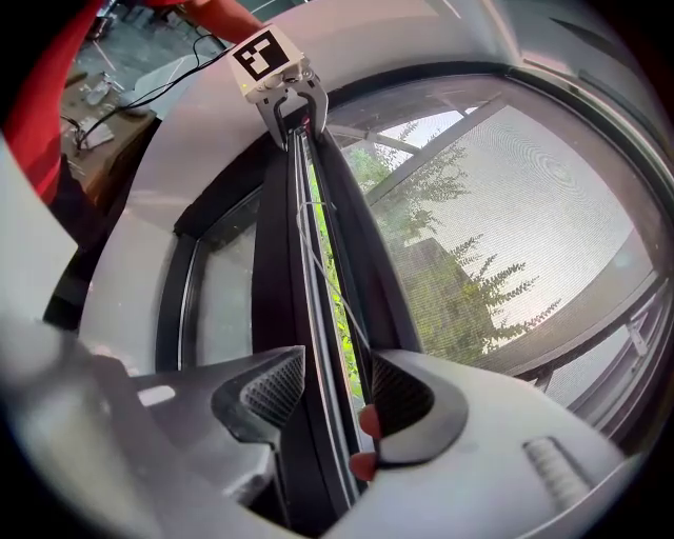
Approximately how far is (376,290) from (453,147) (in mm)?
591

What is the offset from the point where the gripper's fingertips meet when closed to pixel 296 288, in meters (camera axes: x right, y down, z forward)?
(-0.024, -0.038, 0.019)

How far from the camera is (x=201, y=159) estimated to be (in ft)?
1.141

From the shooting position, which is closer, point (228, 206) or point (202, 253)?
point (228, 206)

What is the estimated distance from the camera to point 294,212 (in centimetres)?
14.8

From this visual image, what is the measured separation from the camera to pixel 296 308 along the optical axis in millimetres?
121

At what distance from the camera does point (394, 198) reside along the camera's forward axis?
0.515 metres

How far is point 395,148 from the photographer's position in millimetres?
424

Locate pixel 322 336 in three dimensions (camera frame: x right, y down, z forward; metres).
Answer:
(-0.009, 0.049, 0.112)

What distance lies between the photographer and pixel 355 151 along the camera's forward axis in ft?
1.393

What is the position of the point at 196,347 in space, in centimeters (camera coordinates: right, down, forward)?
(-53.4, 30.3, 46.7)

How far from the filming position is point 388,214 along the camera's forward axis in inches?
20.35

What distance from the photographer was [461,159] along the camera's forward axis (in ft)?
1.206

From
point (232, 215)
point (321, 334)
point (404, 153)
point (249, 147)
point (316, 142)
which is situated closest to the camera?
point (321, 334)

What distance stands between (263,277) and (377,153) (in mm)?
515

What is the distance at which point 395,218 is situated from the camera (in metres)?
0.497

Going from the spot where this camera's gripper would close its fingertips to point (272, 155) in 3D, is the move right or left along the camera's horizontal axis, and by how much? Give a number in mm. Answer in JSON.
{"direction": "left", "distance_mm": 158}

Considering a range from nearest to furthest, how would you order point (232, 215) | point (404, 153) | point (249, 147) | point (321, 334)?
point (321, 334) → point (249, 147) → point (404, 153) → point (232, 215)

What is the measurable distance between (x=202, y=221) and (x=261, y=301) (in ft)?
2.118

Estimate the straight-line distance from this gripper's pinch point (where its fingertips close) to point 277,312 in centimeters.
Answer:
5.0

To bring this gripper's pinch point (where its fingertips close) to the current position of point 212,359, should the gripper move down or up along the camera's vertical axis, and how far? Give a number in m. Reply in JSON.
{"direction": "down", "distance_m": 0.317}

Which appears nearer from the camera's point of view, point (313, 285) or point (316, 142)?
point (313, 285)

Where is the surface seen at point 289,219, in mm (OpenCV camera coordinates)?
(-44, -49, 149)

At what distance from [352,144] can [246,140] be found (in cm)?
30.4

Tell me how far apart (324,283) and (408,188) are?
530mm

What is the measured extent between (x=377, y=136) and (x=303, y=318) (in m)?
0.529

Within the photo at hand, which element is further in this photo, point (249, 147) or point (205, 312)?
point (205, 312)
